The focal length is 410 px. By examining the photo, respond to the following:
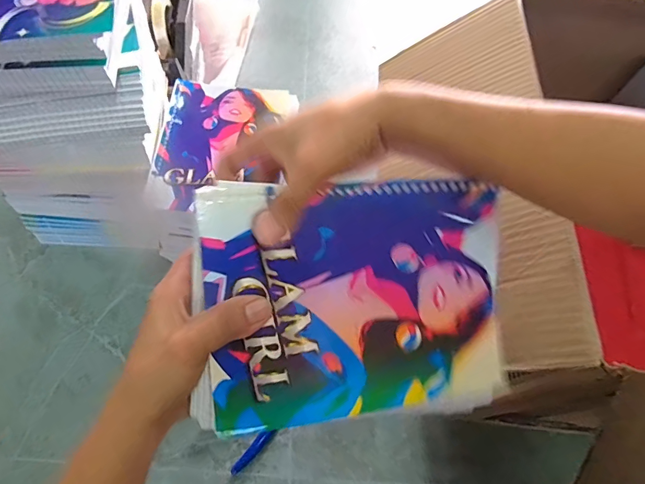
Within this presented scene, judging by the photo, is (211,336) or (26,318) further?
(26,318)

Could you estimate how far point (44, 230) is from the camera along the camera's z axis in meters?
0.568

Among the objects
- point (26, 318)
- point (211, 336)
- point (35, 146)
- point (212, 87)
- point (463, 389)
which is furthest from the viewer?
point (212, 87)

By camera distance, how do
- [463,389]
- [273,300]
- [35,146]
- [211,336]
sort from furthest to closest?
[35,146], [463,389], [273,300], [211,336]

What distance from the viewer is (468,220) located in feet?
0.946

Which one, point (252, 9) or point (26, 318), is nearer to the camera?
point (26, 318)

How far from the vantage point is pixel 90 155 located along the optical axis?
1.421 ft

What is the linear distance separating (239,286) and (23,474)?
43.2cm

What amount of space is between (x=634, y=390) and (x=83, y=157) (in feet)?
1.711

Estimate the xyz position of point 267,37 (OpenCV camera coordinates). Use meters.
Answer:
(-0.117, -0.425, 0.850)

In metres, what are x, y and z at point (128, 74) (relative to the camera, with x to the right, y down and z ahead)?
(-0.188, -0.162, 0.381)

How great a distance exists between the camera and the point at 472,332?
0.959ft

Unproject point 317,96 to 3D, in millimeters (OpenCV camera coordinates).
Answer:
(-12, -275, 783)

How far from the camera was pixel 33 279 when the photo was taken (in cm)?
56.4

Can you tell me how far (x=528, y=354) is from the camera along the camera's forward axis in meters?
0.309

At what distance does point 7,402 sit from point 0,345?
0.253 feet

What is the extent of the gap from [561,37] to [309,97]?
0.397 meters

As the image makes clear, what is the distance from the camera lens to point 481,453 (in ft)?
1.718

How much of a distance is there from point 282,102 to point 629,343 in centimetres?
48.2

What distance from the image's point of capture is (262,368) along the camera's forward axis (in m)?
0.245

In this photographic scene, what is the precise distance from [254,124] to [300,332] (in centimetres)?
33.5

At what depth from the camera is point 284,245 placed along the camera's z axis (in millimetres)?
252

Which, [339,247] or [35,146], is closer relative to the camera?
[339,247]
